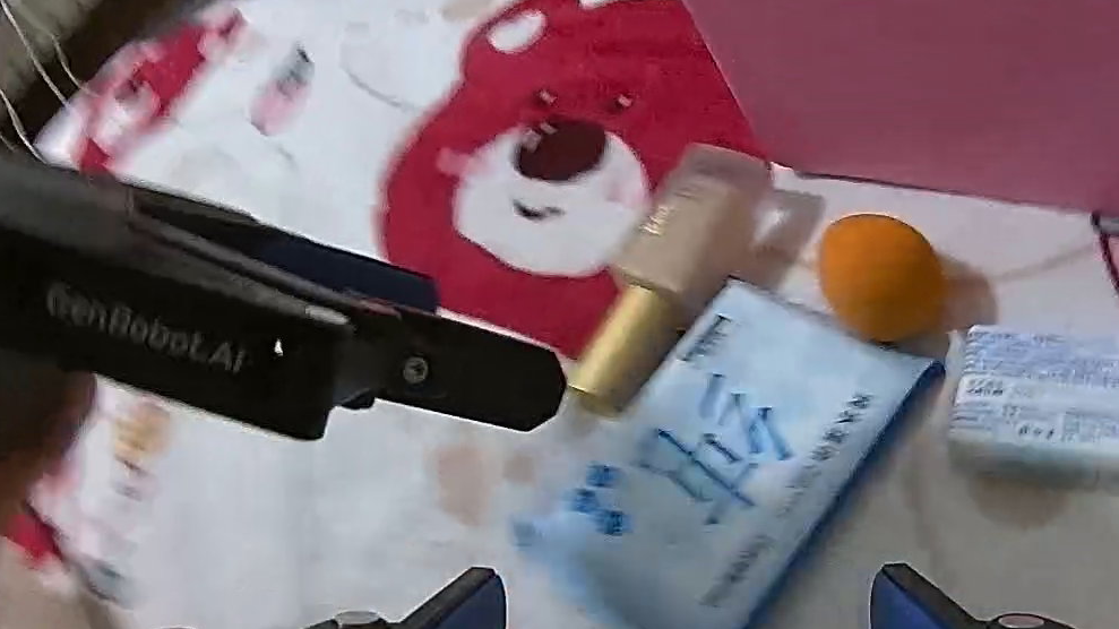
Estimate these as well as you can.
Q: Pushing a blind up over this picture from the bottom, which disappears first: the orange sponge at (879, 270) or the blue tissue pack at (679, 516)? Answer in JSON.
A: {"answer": "the blue tissue pack"}
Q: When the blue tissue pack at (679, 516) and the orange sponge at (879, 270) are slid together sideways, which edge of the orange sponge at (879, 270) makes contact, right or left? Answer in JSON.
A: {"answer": "left"}
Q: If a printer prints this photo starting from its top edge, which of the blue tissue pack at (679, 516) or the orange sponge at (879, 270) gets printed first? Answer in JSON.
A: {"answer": "the orange sponge"}
